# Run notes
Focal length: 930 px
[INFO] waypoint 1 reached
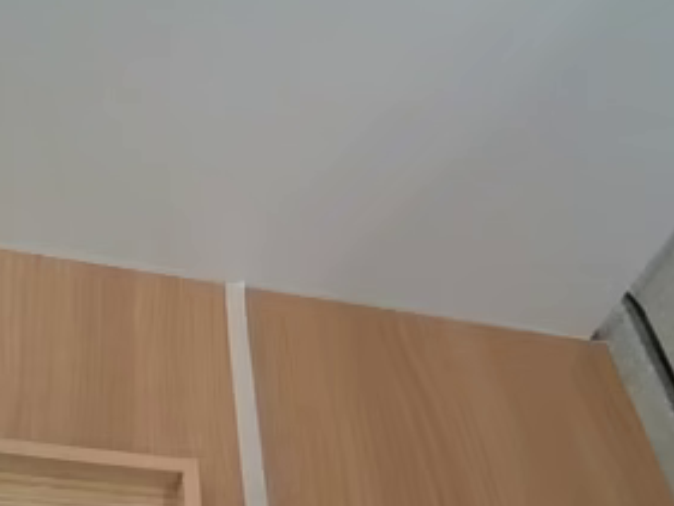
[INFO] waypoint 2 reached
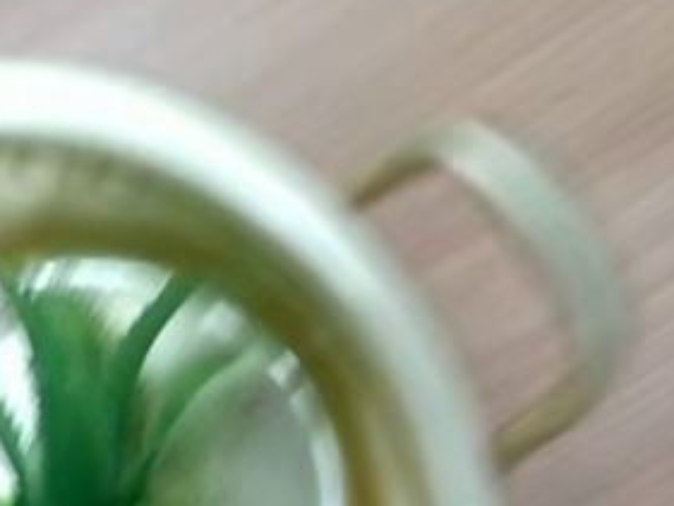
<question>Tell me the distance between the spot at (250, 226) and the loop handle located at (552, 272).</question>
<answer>Around 3.9 inches.</answer>
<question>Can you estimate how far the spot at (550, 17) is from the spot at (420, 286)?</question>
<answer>That's roughly 2.9 inches.</answer>
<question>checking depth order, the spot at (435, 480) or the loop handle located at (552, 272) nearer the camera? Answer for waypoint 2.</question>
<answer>The spot at (435, 480) is nearer.</answer>
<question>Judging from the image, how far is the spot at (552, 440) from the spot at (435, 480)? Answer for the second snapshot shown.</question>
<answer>Estimated: 3.3 inches.</answer>
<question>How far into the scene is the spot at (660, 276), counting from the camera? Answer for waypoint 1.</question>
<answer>That's 24.2 inches.</answer>
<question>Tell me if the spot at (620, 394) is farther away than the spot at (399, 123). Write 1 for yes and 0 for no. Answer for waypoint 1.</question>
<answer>1</answer>
